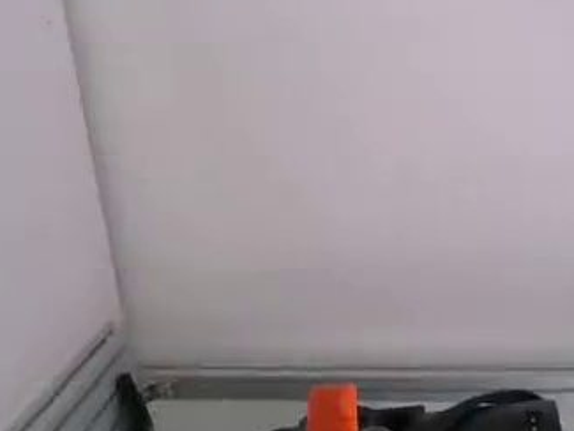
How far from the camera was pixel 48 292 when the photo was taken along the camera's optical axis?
0.861m

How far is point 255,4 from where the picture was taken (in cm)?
87.2

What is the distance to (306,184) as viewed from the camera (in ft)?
3.051

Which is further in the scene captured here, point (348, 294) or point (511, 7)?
point (348, 294)

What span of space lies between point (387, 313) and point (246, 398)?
0.236 m

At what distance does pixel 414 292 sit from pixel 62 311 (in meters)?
0.460

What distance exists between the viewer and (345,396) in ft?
0.281

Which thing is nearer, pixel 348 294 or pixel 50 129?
pixel 50 129

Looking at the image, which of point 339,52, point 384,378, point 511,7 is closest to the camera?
point 511,7

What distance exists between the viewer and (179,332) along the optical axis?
3.407ft

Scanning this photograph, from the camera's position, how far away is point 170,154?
3.148 feet

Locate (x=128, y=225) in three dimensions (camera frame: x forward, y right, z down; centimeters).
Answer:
(100.5, -22.4, 1.4)

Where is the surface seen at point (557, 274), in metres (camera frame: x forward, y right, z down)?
(0.895, 0.362, 0.079)

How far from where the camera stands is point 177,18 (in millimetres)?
899

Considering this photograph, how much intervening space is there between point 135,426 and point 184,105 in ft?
1.455

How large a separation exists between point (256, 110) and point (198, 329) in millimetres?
339

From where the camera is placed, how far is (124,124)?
96.0cm

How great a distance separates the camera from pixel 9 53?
2.631 ft

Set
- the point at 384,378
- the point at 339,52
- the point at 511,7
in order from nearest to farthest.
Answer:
the point at 511,7 → the point at 339,52 → the point at 384,378

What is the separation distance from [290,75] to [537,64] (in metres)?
0.309

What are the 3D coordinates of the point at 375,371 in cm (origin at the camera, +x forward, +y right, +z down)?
(97.2, 12.6, 22.2)

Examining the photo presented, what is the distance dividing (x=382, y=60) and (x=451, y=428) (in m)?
0.649

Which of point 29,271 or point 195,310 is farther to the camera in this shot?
point 195,310
